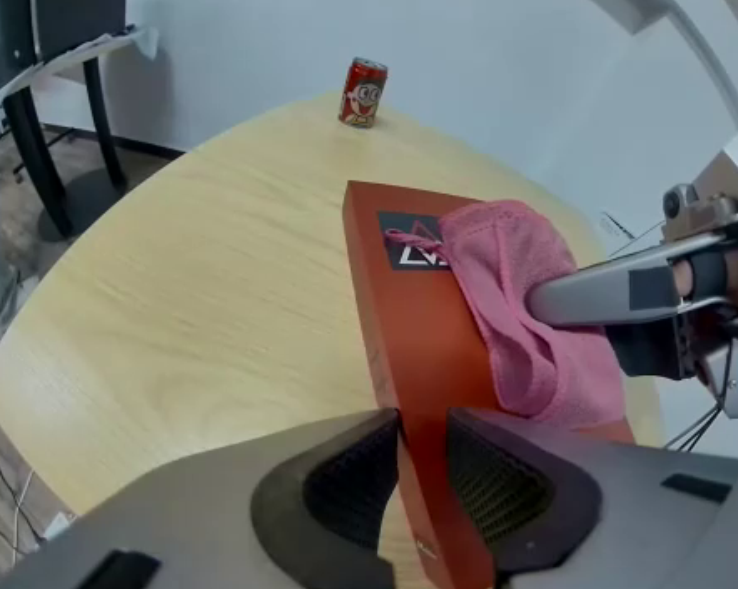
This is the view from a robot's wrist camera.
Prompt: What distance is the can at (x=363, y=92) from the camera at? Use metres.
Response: 0.272

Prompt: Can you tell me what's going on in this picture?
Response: A robot with gripper arms is working at a light wooden table, where a pink cloth lies on a long orange-red box and a red drink can stands near the far edge.

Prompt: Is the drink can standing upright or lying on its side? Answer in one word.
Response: Upright

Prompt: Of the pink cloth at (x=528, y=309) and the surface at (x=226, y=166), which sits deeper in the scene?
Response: surface at (x=226, y=166)

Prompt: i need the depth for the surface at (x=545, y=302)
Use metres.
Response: 0.111

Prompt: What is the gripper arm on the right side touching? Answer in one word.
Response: Cloth

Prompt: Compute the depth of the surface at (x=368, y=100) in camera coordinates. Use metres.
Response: 0.282

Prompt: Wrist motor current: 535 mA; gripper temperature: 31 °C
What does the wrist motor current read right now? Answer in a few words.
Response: 535 mA

